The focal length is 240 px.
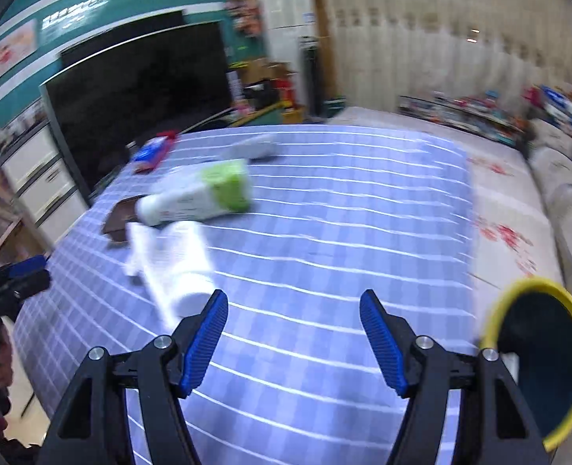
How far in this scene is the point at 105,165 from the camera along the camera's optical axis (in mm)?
1189

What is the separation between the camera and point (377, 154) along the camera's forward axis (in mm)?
318

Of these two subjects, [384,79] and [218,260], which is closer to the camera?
[218,260]

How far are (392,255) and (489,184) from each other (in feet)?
4.642

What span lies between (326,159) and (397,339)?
29.6 centimetres

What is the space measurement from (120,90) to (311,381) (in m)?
1.747

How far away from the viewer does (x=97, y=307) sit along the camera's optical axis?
20.8cm

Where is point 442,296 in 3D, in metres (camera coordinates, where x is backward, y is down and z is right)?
(-0.168, 0.054, 0.131)

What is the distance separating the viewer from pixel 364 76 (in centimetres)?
216.3

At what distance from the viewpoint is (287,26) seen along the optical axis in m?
1.738

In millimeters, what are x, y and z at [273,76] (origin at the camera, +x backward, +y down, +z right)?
(-1887, -1418, -127)

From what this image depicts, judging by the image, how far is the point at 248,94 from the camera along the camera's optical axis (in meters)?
1.780

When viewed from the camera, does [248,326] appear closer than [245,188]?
Yes

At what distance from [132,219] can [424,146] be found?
16.68 inches

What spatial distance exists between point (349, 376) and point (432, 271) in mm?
116

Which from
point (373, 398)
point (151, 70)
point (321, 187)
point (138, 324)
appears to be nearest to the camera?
point (373, 398)

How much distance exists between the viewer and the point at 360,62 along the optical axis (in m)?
2.075

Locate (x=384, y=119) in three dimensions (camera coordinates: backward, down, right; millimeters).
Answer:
(-1886, -1015, 881)

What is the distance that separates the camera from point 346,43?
1986 mm

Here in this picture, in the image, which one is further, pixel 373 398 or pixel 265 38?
pixel 265 38

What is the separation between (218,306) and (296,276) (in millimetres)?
115

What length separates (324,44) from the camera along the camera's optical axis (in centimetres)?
198.2

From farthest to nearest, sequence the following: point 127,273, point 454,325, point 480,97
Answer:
1. point 480,97
2. point 127,273
3. point 454,325
